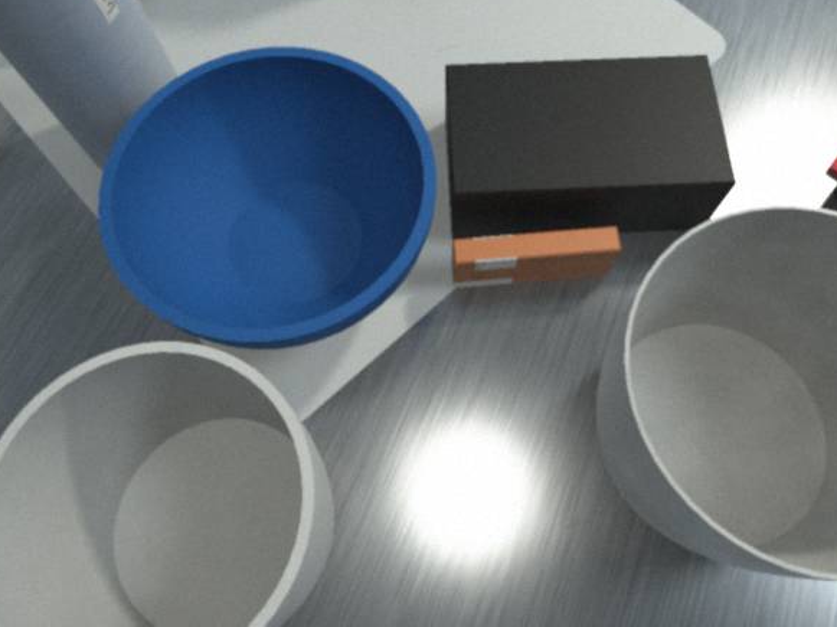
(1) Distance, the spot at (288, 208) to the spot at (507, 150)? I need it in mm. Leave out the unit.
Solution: 103
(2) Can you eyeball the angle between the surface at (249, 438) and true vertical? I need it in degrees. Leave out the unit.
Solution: 90
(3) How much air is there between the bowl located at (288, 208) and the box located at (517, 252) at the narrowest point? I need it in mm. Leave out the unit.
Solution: 13
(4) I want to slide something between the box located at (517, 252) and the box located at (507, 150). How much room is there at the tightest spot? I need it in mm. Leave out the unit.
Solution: 9
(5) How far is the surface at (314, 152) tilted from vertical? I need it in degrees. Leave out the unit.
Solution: 43
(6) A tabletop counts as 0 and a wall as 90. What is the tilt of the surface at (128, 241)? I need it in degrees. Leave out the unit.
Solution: 80
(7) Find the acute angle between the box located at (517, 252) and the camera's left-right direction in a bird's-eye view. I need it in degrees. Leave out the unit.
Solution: 4
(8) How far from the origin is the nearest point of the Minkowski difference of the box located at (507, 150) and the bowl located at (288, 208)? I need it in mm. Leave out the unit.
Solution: 8
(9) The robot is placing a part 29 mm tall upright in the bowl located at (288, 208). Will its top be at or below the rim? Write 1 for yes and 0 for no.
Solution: 1
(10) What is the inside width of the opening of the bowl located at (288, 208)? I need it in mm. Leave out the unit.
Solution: 117
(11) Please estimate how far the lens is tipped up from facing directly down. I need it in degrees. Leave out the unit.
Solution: 20
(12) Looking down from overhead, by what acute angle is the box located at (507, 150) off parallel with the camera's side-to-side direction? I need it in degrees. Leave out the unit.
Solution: 2
